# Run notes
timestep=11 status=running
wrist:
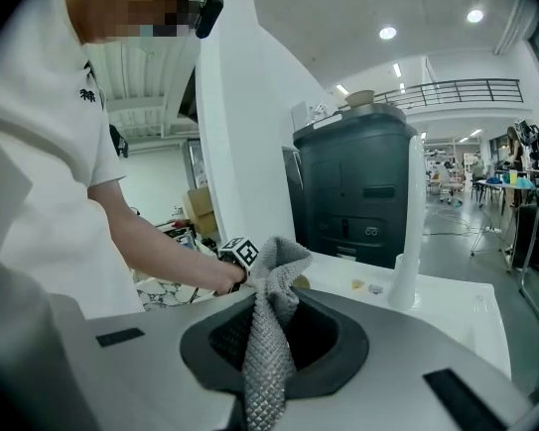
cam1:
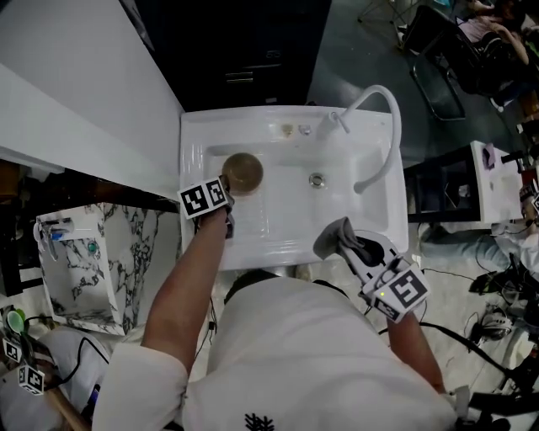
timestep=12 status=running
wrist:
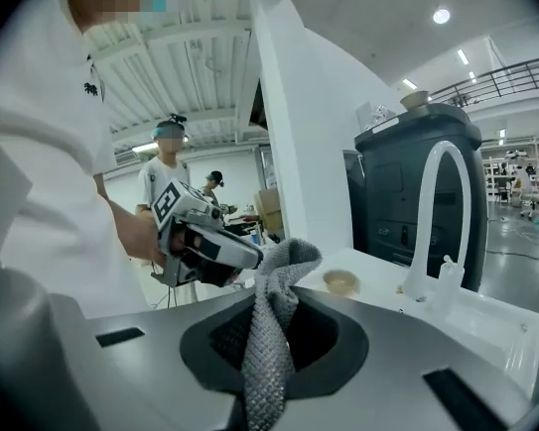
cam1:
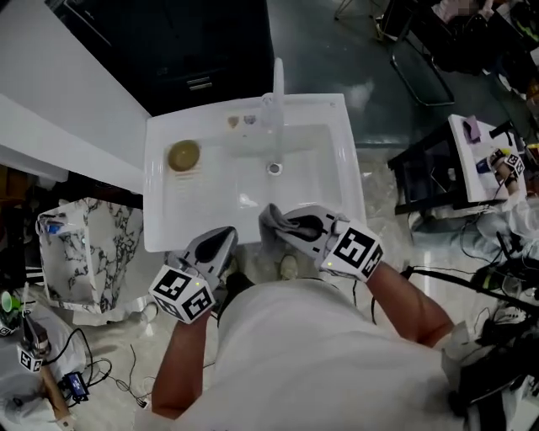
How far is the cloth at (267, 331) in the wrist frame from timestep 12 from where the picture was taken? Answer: Roughly 7.1 centimetres.
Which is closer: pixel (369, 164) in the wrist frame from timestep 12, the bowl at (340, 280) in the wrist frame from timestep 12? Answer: The bowl at (340, 280) in the wrist frame from timestep 12.
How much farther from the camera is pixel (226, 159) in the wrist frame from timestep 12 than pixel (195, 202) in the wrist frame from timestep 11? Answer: 197.9 centimetres.
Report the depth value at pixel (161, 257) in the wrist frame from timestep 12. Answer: Roughly 20.7 centimetres.
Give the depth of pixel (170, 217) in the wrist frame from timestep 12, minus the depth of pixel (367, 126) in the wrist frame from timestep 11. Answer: -25.3 centimetres.
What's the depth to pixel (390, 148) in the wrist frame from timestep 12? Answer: Roughly 48.6 centimetres.
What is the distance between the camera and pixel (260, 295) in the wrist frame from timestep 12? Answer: Roughly 8.7 centimetres.
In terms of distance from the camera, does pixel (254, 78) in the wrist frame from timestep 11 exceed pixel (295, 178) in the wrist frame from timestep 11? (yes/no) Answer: No.
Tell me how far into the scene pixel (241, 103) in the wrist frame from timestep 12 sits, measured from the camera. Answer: Roughly 198.2 centimetres.
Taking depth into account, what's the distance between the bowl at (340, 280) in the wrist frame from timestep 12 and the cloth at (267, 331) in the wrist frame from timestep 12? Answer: Roughly 50.9 centimetres.
